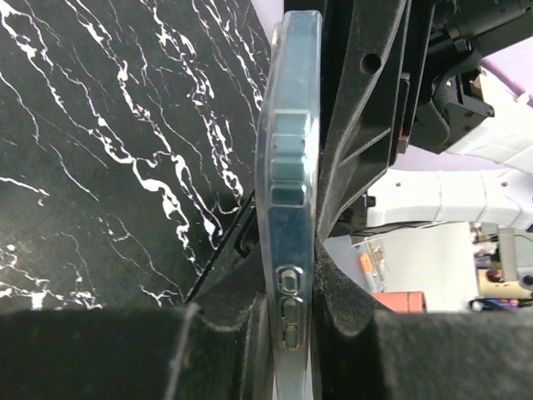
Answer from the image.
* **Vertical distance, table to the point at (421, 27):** 26 cm.
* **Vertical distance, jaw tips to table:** 20 cm.
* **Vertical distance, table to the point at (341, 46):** 23 cm.
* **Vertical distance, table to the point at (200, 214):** 0 cm.
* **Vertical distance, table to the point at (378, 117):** 23 cm.
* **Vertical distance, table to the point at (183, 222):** 0 cm.
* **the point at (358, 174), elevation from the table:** 22 cm.
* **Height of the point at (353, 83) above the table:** 23 cm.
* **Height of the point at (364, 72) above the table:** 24 cm.
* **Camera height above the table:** 27 cm.
